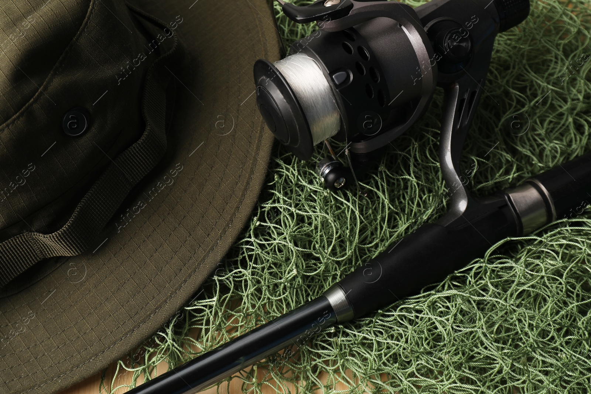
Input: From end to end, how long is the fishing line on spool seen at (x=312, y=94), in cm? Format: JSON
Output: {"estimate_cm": 4.5}
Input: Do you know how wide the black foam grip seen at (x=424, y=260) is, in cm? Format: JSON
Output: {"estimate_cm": 2.9}
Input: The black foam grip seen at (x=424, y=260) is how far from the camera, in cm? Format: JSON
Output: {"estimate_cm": 35.2}
